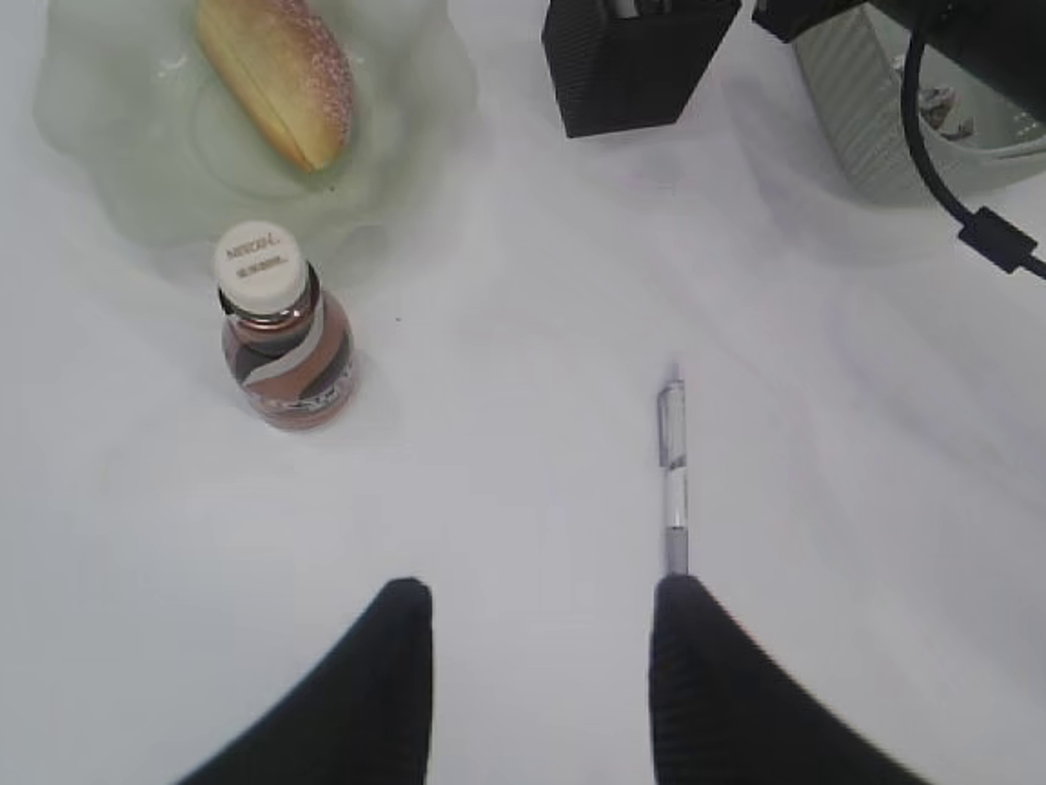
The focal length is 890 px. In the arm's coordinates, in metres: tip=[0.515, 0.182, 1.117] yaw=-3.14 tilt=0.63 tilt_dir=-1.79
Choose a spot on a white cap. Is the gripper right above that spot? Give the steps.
White cap: at (258, 264)
Going straight down, the gripper lands at: (425, 634)
Offset right in the image: about -0.072 m
Offset up in the image: about 0.129 m
Image right, in the arm's axes = (cos(yaw), sin(yaw)) = (cos(-3.14), sin(-3.14)) = (-1.000, -0.002)
Image up, in the arm's axes = (-sin(yaw), cos(yaw)) = (0.002, -1.000)
Move = offset right * image right + offset up * image up = -0.072 * (-1.000, -0.002) + 0.129 * (0.002, -1.000) = (0.072, -0.129) m
New position = tip + move = (0.515, 0.182) + (0.072, -0.129) = (0.587, 0.053) m
Length of the move = sqrt(0.072^2 + (-0.129)^2) = 0.148 m
Lined up (within 0.02 m)? 0.148 >= 0.02, so no
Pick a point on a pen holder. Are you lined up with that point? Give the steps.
Pen holder: at (625, 73)
Going straight down, the gripper lands at: (425, 634)
Offset right in the image: about 0.093 m
Offset up in the image: about 0.295 m
Image right, in the arm's axes = (cos(yaw), sin(yaw)) = (cos(-3.14), sin(-3.14)) = (-1.000, -0.002)
Image up, in the arm's axes = (-sin(yaw), cos(yaw)) = (0.002, -1.000)
Move = offset right * image right + offset up * image up = 0.093 * (-1.000, -0.002) + 0.295 * (0.002, -1.000) = (-0.092, -0.295) m
New position = tip + move = (0.515, 0.182) + (-0.092, -0.295) = (0.423, -0.113) m
Length of the move = sqrt((-0.092)^2 + (-0.295)^2) = 0.309 m
Lined up (within 0.02 m)? 0.309 >= 0.02, so no
